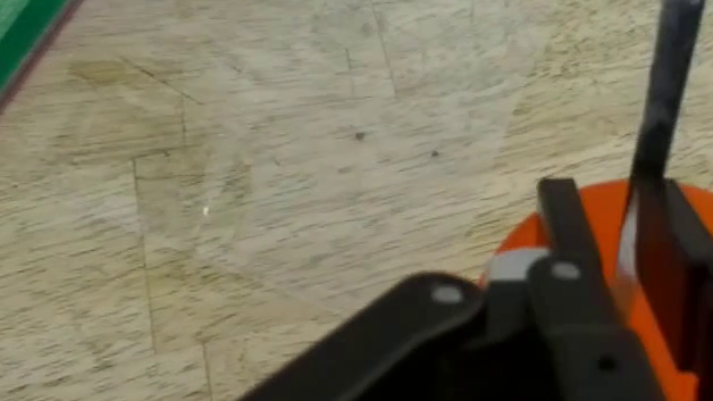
i need the depth for pixel (334,267) Answer: 25.3 centimeters
i need the depth for the zip bag near (307,42) Answer: 28.4 centimeters
i need the depth for pixel (635,290) Answer: 16.5 centimeters
i need the depth for pixel (351,18) Answer: 28.7 centimeters
i need the depth for pixel (260,228) Answer: 25.9 centimeters
